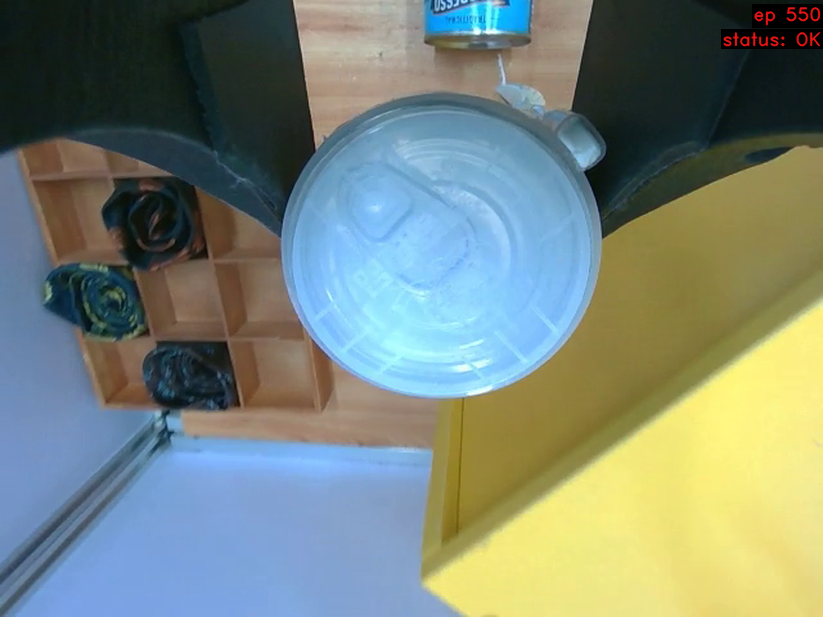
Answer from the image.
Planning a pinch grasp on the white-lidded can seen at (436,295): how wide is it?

0.065 metres

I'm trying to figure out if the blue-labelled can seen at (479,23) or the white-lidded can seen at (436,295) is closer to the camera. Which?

The white-lidded can

